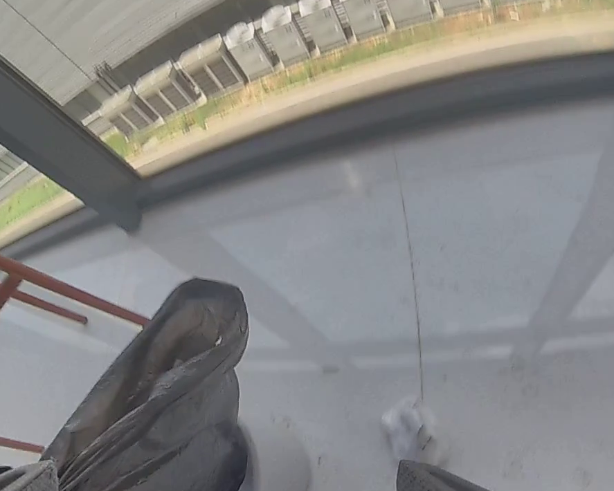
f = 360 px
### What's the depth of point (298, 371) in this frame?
I'd say 65 cm.

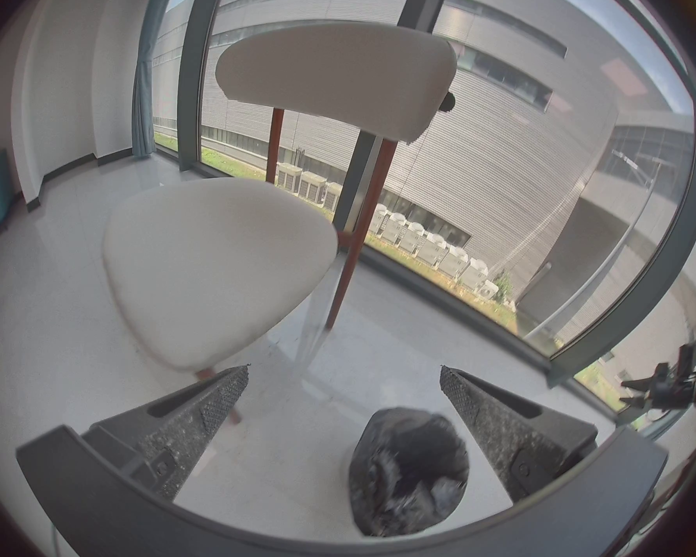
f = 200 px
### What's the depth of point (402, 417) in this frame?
I'd say 34 cm.

